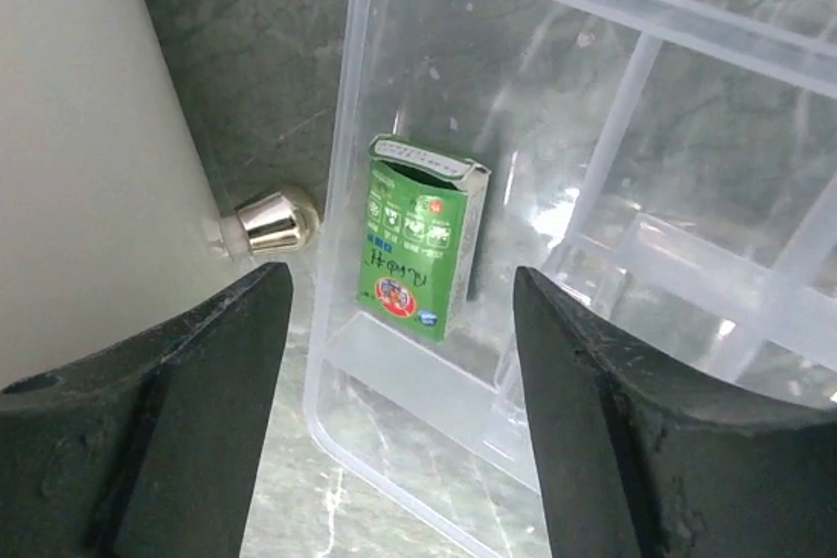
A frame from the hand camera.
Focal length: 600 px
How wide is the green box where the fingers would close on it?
3.5 cm

